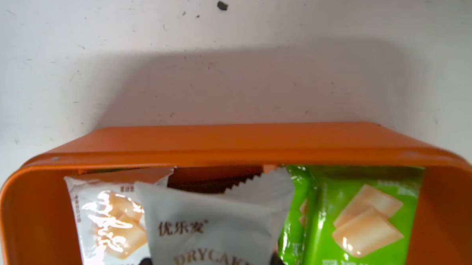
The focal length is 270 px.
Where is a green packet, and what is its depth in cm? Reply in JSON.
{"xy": [362, 216], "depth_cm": 11.9}
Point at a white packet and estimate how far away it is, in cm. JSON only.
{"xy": [110, 224], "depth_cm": 12.6}
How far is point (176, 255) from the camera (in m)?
0.081
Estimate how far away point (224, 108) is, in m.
0.148
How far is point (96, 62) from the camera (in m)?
0.150
